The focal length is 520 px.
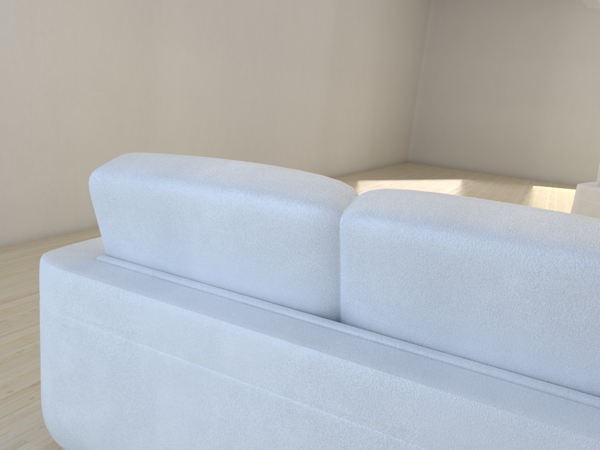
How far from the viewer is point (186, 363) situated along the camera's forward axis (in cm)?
107

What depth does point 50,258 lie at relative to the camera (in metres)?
1.26

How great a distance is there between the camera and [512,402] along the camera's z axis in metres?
0.82

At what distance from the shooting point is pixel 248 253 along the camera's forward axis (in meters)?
1.08

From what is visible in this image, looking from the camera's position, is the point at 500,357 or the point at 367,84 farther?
the point at 367,84

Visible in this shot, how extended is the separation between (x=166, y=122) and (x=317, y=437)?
3569 millimetres

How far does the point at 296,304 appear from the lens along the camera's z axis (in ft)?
3.58

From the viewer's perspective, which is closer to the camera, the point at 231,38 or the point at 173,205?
the point at 173,205

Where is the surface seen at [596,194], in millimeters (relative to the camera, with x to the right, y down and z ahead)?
(2391, -243, 4187)

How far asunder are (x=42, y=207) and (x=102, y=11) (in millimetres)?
1326

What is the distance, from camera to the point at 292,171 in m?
1.09

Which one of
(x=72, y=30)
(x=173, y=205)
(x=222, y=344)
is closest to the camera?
(x=222, y=344)

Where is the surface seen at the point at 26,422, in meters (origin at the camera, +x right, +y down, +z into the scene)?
(-0.81, 0.58, 1.54)

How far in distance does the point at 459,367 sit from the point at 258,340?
14.6 inches

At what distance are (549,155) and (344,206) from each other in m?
10.3

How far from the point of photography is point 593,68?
9.49 metres

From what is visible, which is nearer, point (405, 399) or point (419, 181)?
point (405, 399)

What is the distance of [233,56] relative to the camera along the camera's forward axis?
4780mm

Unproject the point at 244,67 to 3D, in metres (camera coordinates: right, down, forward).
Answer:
(-0.53, -1.51, 4.98)

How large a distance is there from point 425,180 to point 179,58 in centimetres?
513

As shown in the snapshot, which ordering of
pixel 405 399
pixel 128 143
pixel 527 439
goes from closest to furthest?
1. pixel 527 439
2. pixel 405 399
3. pixel 128 143

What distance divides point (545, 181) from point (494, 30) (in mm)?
3105

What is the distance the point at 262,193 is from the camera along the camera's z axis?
1021mm
